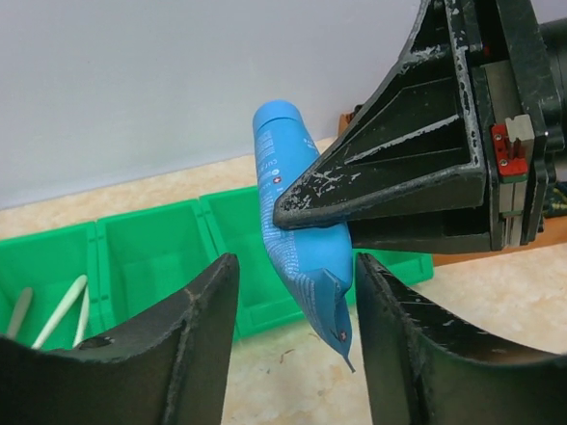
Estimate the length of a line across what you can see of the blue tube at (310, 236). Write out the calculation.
Physical span ≈ 3.2 cm
Endpoints: (268, 253), (344, 224)
Span in pixels = √((344 - 268)² + (253 - 224)²) = 81 px
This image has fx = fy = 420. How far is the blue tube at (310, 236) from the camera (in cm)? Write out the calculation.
Distance from the camera = focal length × physical span / span in pixels = 420 × 3.2 / 81 = 16.6 cm
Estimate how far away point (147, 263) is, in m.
0.536
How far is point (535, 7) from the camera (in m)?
0.644
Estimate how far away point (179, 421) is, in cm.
7.3
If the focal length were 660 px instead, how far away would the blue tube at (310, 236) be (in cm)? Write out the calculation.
Distance from the camera = focal length × physical span / span in pixels = 660 × 3.2 / 81 = 26.1 cm
